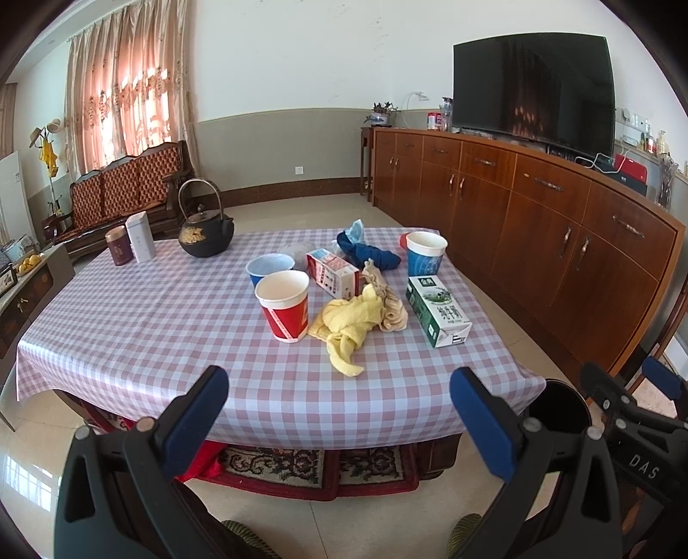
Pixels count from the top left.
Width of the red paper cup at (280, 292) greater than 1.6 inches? yes
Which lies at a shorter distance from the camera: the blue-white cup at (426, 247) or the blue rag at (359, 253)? the blue-white cup
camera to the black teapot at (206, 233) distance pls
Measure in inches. 21.6 inches
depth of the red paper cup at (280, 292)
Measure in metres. 0.333 metres
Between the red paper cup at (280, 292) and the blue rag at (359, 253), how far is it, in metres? 0.198 metres
